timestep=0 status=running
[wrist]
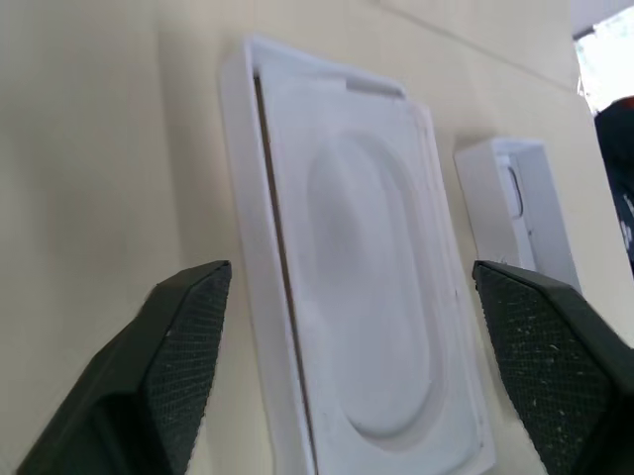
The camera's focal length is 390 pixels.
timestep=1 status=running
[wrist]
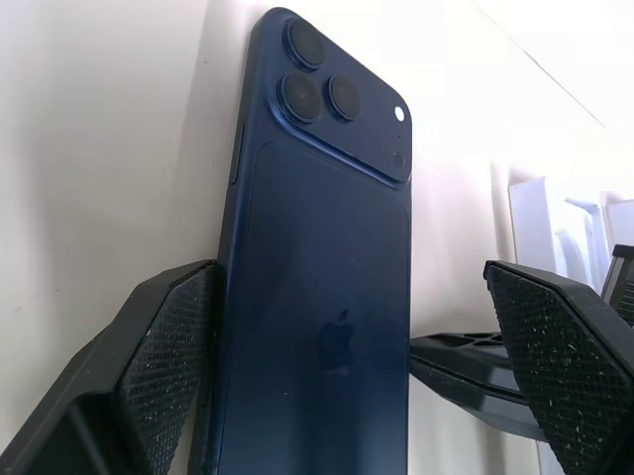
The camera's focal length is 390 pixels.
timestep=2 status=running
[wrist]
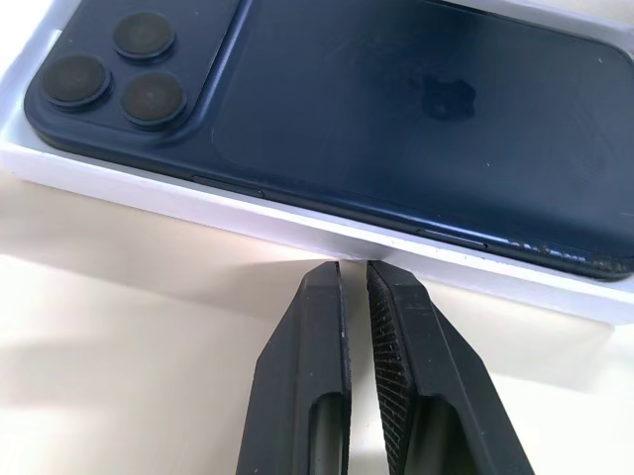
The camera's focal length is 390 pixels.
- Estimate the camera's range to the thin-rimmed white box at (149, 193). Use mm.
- Around 92 millimeters.
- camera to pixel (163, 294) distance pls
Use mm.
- Around 99 millimeters.
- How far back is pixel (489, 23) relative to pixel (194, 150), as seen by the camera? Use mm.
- Around 26 millimeters.
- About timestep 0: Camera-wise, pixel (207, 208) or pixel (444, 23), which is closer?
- Pixel (207, 208).
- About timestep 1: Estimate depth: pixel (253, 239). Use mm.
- Around 97 millimeters.
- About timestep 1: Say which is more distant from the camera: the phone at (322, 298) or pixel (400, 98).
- Pixel (400, 98).
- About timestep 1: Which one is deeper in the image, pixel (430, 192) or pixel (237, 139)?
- Pixel (430, 192).
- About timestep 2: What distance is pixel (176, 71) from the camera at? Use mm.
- Around 97 millimeters.
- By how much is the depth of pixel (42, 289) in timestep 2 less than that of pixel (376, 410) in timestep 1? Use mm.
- 24 millimeters.
